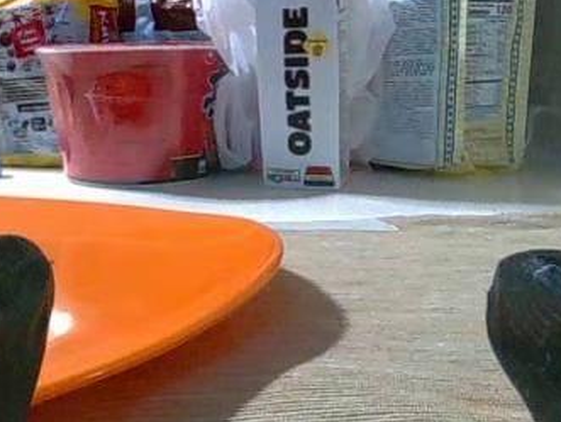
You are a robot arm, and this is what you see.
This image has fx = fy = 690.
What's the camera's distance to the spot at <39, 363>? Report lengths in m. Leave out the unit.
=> 0.095
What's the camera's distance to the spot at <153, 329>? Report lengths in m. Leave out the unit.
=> 0.154
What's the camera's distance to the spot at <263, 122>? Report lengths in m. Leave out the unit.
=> 0.409
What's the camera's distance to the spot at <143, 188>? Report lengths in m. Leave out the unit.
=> 0.417
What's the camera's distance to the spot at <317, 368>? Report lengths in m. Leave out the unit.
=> 0.162
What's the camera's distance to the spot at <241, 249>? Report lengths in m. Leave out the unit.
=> 0.223
